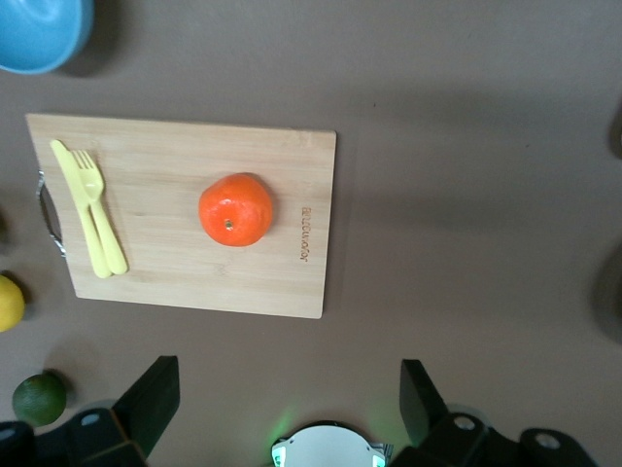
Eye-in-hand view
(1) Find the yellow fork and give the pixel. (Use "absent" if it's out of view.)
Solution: (95, 209)
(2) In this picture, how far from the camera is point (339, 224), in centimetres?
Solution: Looks like 44.7 centimeters.
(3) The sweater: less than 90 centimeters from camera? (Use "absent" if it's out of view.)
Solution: absent
